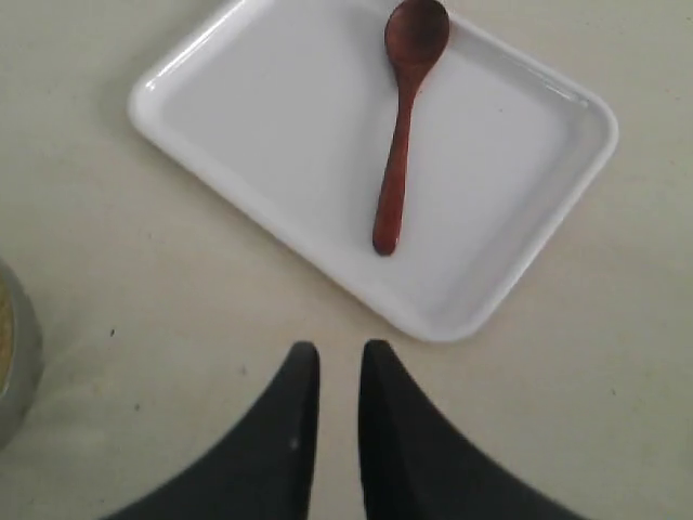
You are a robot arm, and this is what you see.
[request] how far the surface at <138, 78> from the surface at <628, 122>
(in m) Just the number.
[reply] 0.324
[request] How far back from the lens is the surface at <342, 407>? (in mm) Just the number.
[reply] 283
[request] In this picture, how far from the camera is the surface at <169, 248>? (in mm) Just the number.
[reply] 319
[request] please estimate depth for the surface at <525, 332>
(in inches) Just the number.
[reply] 11.7
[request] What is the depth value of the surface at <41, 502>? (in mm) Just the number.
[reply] 268
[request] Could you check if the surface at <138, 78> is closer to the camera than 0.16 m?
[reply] no
